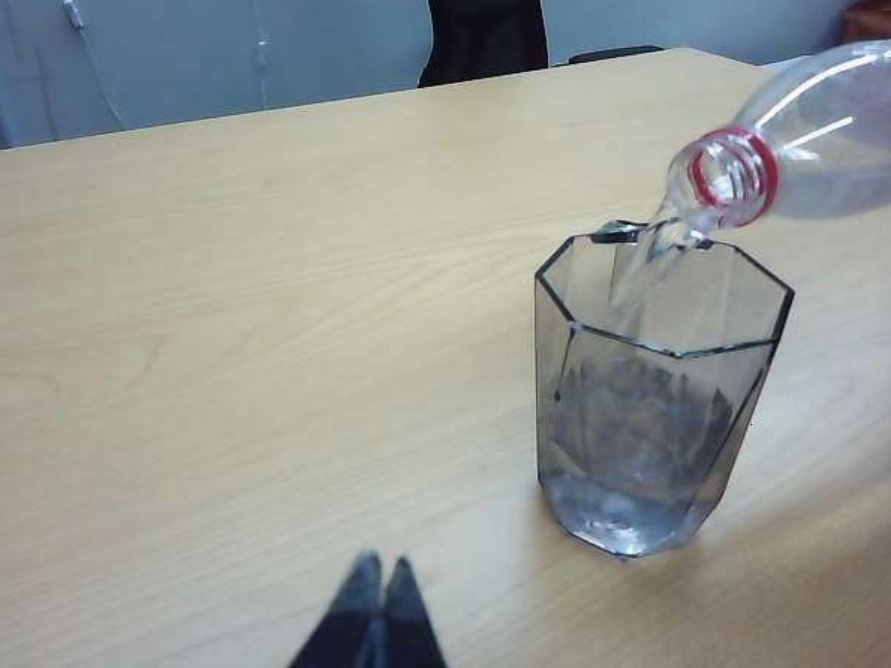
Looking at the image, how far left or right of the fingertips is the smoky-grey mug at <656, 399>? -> 7.2 cm right
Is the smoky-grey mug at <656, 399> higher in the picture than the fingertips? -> yes
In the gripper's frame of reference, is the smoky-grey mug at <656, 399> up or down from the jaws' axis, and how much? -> 4.8 cm down
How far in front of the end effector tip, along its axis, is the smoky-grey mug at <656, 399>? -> roughly 10.9 cm
